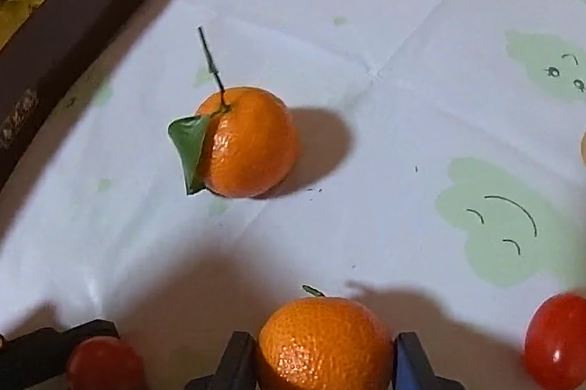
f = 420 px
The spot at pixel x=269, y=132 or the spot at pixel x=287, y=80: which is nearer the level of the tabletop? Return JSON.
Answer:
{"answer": "spot at pixel x=287, y=80"}
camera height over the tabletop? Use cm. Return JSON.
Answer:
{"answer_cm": 14.0}
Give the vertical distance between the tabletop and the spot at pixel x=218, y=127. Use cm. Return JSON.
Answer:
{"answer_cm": 3.3}
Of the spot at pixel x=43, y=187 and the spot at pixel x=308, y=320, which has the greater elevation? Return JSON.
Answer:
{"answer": "spot at pixel x=308, y=320"}
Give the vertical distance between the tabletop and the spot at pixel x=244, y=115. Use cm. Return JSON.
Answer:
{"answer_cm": 3.3}
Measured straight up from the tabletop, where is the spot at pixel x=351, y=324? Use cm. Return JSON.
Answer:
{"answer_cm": 3.3}
